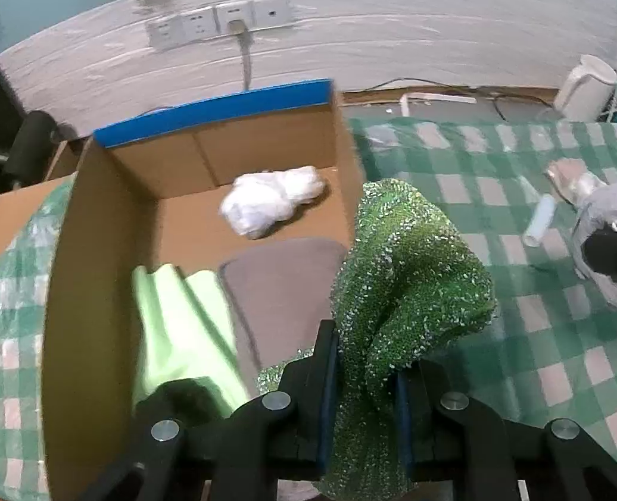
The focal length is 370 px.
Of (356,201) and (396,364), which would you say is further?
(356,201)

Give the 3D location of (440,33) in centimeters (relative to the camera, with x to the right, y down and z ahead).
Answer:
(30.9, -53.7, 74.2)

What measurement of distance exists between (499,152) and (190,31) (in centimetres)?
72.6

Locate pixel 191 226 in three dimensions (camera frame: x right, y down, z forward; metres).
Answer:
(-0.117, -0.023, 0.351)

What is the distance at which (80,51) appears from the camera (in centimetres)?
68.7

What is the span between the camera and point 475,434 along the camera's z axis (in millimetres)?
64

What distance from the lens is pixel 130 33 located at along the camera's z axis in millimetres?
682

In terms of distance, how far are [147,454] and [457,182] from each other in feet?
1.14

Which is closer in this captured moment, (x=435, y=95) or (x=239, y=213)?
(x=239, y=213)

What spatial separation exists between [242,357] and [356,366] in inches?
6.86

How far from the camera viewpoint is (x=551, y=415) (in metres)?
0.23

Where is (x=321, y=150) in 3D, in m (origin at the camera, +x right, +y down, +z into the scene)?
(0.011, -0.094, 0.337)

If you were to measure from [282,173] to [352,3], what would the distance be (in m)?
0.61

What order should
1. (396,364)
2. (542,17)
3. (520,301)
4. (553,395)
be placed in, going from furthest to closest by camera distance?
1. (542,17)
2. (520,301)
3. (553,395)
4. (396,364)

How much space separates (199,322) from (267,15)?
70.9 centimetres

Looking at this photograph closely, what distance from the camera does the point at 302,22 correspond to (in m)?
0.72

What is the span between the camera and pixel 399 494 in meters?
0.11

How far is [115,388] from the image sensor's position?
0.26 metres

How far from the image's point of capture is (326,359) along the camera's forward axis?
97 mm

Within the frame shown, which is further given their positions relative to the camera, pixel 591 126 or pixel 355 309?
pixel 591 126

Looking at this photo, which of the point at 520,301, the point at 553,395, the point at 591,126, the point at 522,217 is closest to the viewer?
the point at 553,395

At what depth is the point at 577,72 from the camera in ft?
2.06

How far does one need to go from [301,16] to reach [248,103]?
0.59 m
